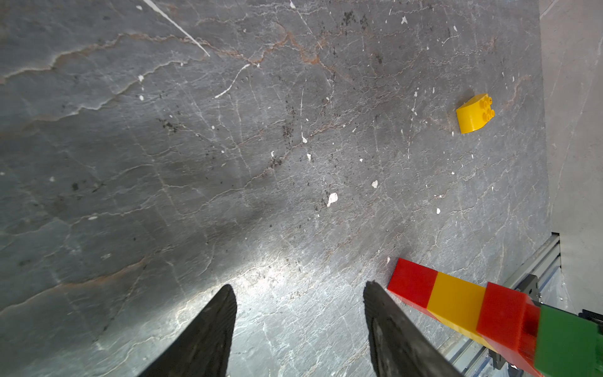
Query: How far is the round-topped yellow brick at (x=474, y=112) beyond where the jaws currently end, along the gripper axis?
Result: 20.9 centimeters.
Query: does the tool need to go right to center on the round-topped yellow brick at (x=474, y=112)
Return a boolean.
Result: True
